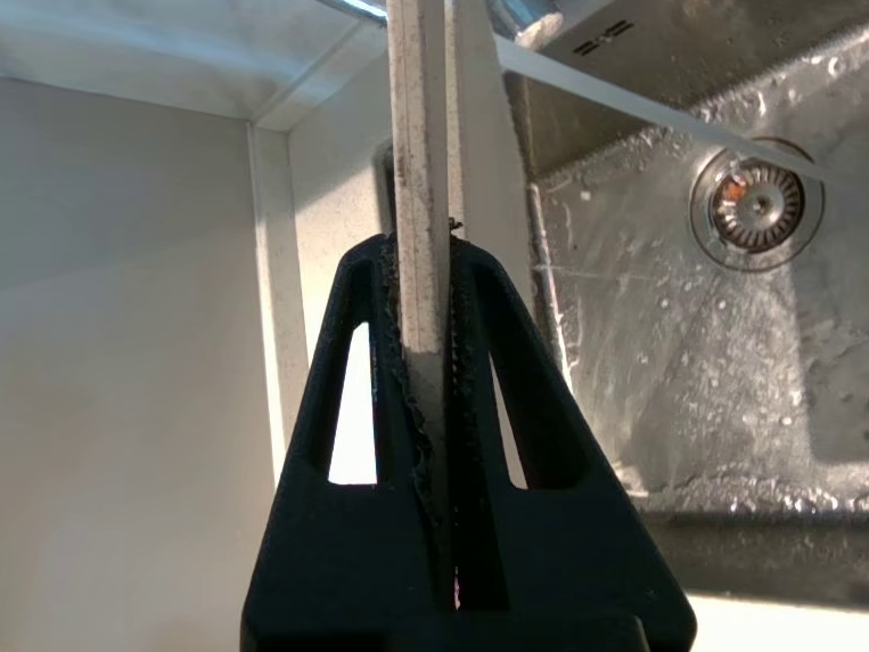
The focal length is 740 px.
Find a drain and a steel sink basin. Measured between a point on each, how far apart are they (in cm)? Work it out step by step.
Drain: at (755, 205), depth ≈ 63.5 cm
Steel sink basin: at (821, 379), depth ≈ 58.1 cm
Gap in the image plane ≈ 14.5 cm
Depth gap = 63.5 − 58.1 = 5.4 cm
Distance = √(gap in the image plane² + depth gap²) = √(14.5² + 5.4²) = 15.5 cm
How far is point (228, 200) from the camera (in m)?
0.829
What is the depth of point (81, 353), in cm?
70.5
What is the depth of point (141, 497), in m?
0.716
